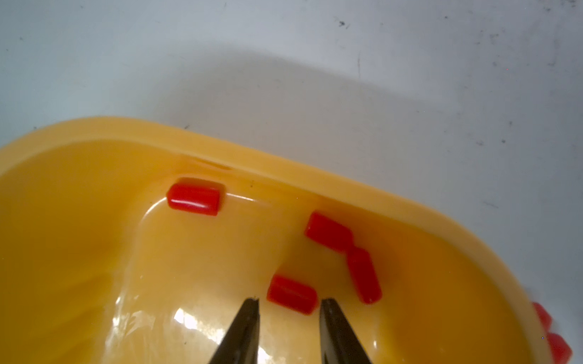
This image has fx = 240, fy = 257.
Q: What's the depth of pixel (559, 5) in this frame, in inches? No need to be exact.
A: Pixel (559, 5) sits about 5 inches away.
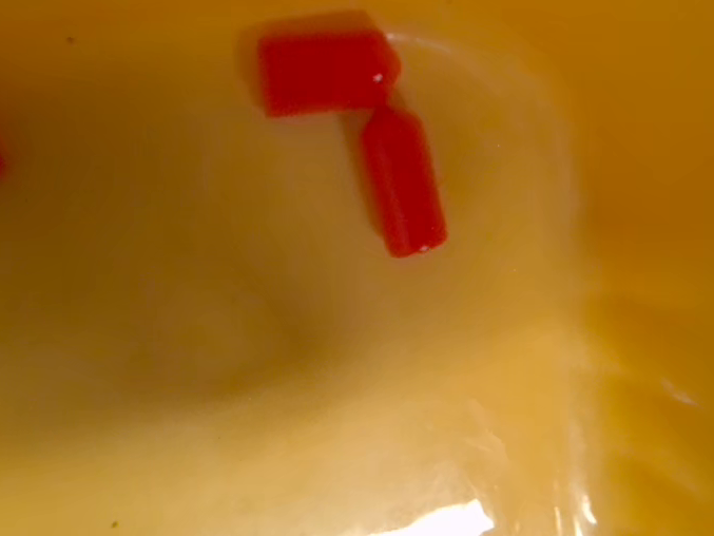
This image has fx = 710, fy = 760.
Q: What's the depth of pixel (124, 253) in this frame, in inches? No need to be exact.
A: Pixel (124, 253) sits about 5 inches away.
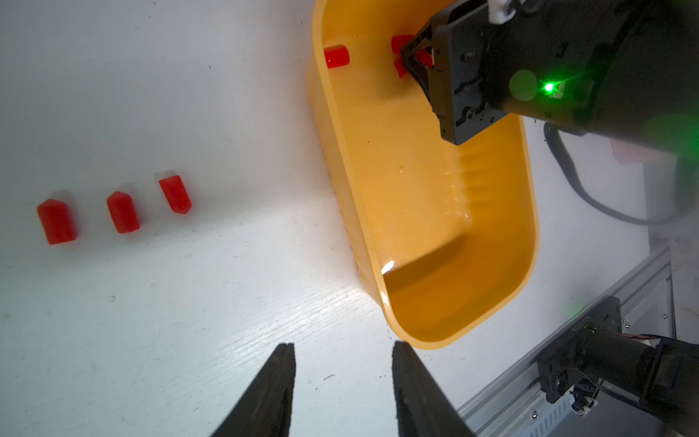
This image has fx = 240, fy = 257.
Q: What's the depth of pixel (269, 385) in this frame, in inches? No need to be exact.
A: Pixel (269, 385) sits about 3 inches away.
